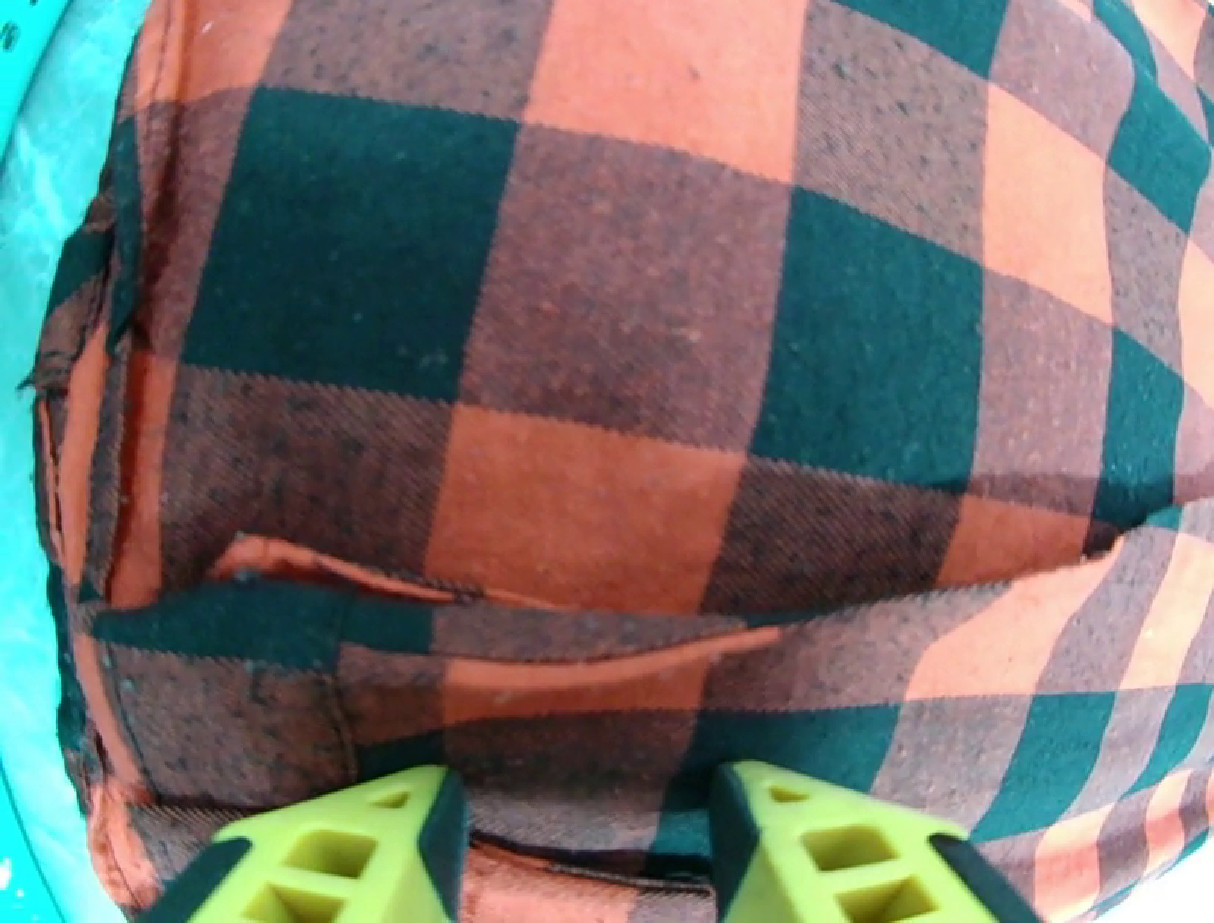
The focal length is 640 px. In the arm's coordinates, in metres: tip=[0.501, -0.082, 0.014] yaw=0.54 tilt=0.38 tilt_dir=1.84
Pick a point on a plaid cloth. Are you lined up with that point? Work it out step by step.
Plaid cloth: at (571, 236)
Going straight down, the gripper lands at: (607, 789)
Error right in the image ≈ -0.006 m
Error up in the image ≈ 0.080 m
Image right, in the arm's axes = (cos(yaw), sin(yaw)) = (cos(0.54), sin(0.54)) = (0.858, 0.514)
Image up, in the arm's axes = (-sin(yaw), cos(yaw)) = (-0.514, 0.858)
Move = error right * image right + error up * image up = -0.006 * (0.858, 0.514) + 0.080 * (-0.514, 0.858) = (-0.046, 0.066) m
Target = tip + move = (0.501, -0.082) + (-0.046, 0.066) = (0.455, -0.016) m
Length of the move = sqrt((-0.046)^2 + 0.066^2) = 0.080 m
Lined up (within 0.02 m)? 0.080 >= 0.02, so no
